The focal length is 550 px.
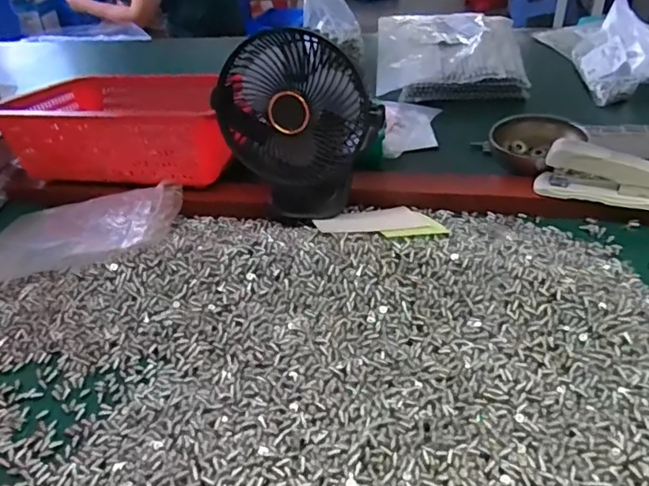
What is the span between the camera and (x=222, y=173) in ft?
2.103

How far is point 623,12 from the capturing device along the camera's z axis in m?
0.856

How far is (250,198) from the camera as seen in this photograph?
0.641 m

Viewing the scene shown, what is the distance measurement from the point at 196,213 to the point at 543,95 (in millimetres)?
736

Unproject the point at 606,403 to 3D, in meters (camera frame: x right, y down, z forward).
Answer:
(0.204, 0.116, 0.401)

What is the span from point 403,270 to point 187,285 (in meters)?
0.199

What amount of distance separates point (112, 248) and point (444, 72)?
557 mm

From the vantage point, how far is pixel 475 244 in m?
0.521

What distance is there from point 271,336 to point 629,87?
25.57 inches

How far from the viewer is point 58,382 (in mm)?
466

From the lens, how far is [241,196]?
2.119ft

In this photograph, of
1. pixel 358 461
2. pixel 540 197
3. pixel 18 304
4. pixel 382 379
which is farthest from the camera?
pixel 540 197

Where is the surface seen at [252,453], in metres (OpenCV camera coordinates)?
(-0.050, 0.146, 0.383)

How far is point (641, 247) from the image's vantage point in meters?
0.548

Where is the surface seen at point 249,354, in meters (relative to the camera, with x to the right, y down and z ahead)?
(-0.062, 0.092, 0.457)

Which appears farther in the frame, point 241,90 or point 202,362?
point 241,90

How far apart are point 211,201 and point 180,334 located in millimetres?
202

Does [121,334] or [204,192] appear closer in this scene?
[121,334]

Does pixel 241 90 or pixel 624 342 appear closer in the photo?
pixel 624 342

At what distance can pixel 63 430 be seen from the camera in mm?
426

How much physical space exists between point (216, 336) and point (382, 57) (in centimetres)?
60.9

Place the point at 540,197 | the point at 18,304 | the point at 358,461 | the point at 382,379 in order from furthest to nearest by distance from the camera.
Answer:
the point at 540,197 → the point at 18,304 → the point at 382,379 → the point at 358,461

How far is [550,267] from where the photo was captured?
48.9 centimetres
